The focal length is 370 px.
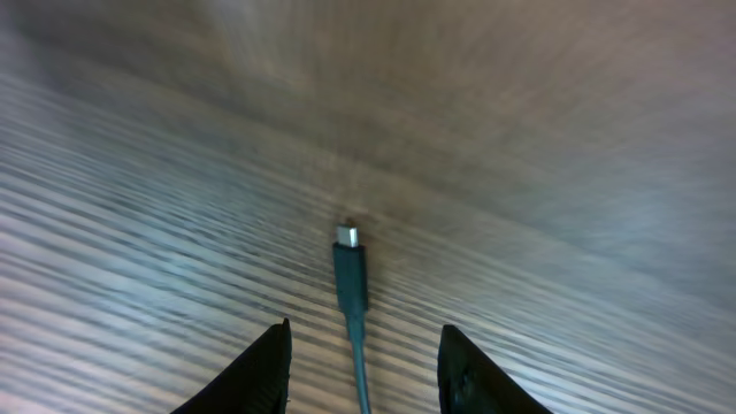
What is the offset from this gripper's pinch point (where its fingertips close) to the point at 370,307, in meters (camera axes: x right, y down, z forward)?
(0.003, 0.002, 0.039)

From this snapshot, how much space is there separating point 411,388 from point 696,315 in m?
0.102

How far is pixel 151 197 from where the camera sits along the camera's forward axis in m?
0.130

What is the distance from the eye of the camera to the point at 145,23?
11.6 cm

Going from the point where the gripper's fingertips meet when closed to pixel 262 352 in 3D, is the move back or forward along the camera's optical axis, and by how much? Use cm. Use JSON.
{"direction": "back", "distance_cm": 1.9}

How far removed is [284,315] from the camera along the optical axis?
0.137 m

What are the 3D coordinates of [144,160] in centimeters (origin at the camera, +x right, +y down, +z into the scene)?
(-7.5, -1.6, 12.7)

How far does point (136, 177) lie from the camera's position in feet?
0.422

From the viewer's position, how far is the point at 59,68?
0.399 feet

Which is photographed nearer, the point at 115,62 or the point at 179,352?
the point at 115,62

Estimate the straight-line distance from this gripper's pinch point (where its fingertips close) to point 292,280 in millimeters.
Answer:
47

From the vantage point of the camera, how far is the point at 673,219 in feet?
0.391

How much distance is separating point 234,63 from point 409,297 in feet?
0.320

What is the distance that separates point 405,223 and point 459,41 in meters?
0.059

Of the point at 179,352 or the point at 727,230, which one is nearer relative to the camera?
the point at 727,230

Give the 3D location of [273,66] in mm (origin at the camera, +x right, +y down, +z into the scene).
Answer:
(-29, -44, 117)

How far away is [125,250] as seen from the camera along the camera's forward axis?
0.444ft

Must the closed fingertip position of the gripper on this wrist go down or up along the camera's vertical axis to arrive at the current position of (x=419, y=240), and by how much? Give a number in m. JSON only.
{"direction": "up", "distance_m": 0.023}

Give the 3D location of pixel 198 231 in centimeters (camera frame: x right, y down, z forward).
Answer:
(-5.9, 0.9, 13.2)

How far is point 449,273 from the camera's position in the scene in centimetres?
12.9

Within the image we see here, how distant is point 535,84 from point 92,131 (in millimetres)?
146

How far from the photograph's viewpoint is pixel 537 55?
111mm

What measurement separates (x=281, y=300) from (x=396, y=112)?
0.256ft

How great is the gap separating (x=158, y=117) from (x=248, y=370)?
9.4cm

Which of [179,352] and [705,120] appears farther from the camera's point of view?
[179,352]
